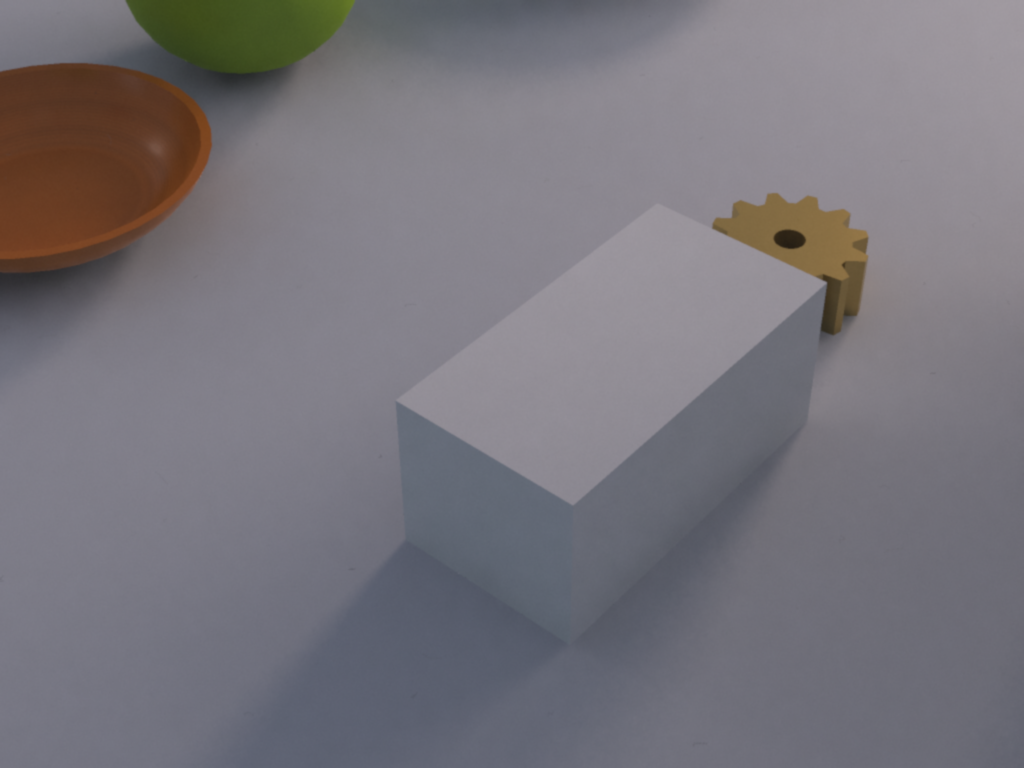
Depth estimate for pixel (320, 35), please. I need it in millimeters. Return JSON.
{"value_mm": 523}

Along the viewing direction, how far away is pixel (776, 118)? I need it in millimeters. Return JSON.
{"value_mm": 521}

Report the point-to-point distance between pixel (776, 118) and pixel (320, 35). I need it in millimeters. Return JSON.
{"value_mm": 140}

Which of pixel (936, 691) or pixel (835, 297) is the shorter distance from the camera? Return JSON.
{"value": "pixel (936, 691)"}

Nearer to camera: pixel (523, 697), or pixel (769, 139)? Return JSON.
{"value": "pixel (523, 697)"}

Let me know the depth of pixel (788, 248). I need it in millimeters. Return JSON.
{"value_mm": 453}

